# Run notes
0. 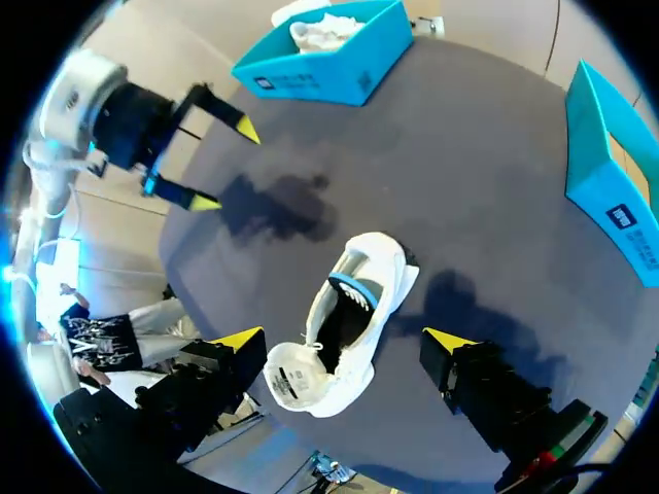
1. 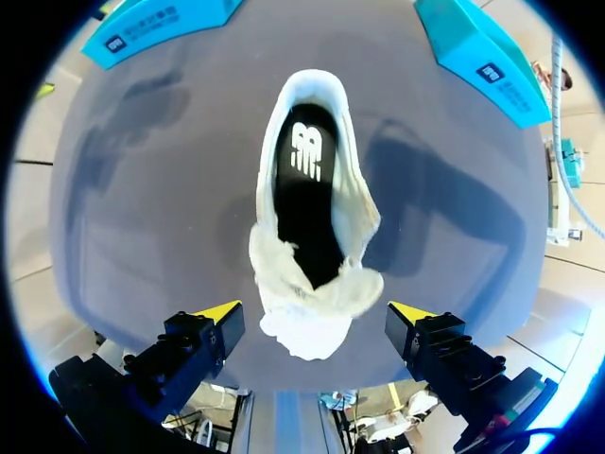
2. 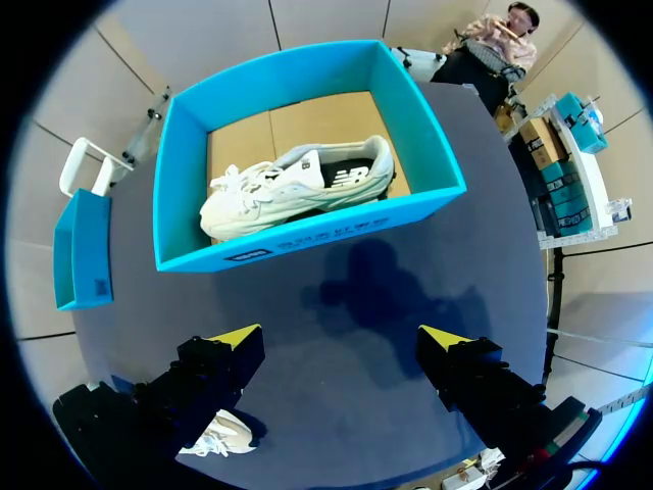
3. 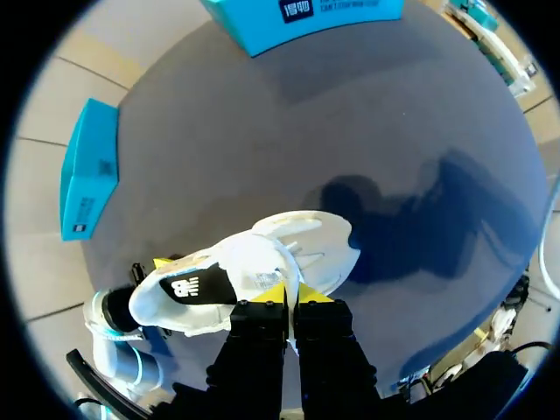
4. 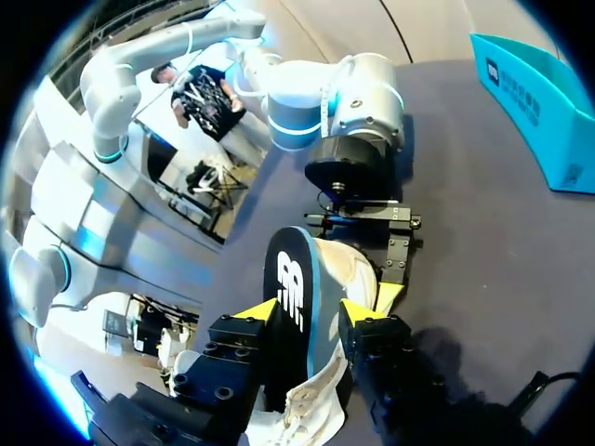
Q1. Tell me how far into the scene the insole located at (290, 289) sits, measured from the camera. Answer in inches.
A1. That's 5.4 in.

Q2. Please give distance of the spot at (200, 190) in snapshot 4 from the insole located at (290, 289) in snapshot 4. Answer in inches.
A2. Looks like 87.1 in.

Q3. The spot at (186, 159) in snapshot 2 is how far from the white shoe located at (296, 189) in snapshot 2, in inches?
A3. Best guess: 9.3 in.

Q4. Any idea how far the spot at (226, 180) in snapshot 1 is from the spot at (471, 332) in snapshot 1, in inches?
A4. It's about 21.9 in.

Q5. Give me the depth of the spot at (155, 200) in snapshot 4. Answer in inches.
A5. It's roughly 21.0 in from the lens.

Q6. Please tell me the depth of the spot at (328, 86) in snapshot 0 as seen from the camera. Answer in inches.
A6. 12.7 in from the camera.

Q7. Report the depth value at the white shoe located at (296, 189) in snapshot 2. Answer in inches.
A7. Maybe 8.7 in.

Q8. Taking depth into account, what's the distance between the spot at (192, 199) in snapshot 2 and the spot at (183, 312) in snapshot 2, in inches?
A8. About 8.4 in, straight-line.

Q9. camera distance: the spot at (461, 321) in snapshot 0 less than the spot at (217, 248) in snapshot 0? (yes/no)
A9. Yes

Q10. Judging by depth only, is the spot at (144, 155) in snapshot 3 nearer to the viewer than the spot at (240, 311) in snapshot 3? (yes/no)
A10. No

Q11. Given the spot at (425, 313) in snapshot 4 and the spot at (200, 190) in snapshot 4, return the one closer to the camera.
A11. It looks like the spot at (425, 313) in snapshot 4 is nearer.

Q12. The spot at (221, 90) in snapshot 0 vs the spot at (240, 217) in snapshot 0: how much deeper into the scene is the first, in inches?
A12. I'd say 23.8 in.

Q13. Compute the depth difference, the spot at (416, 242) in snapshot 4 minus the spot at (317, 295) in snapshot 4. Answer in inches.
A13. About 3.6 in.

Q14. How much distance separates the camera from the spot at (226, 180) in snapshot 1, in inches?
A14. Estimated at 8.5 in.

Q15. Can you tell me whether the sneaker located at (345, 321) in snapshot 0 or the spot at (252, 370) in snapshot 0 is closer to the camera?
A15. The spot at (252, 370) in snapshot 0, I think.

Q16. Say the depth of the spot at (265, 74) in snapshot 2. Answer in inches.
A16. Roughly 9.9 in from the viewpoint.

